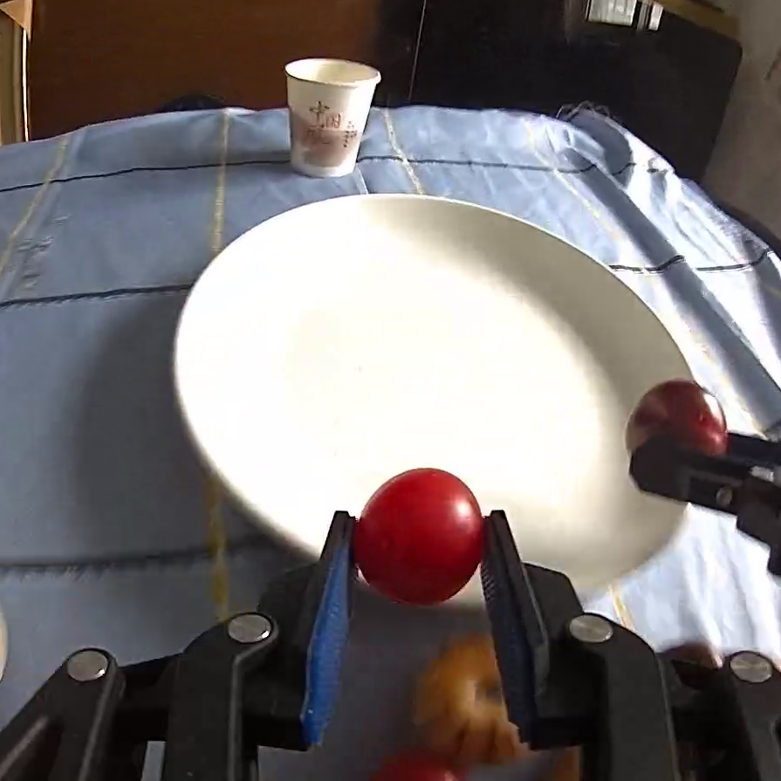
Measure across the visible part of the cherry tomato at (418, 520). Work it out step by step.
Actual size ≈ 3.3 cm
Edge pixels: (418, 469), (418, 604)
Size in the image = 604 − 469 = 135 px
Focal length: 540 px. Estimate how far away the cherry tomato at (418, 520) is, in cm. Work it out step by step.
Depth = focal length × actual size / size in the image = 540 × 3.3 / 135 = 13.2 cm
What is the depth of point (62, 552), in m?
0.174
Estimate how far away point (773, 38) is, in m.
1.037
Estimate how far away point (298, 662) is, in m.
0.074
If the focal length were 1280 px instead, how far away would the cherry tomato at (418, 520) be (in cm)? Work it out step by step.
Depth = focal length × actual size / size in the image = 1280 × 3.3 / 135 = 31.3 cm
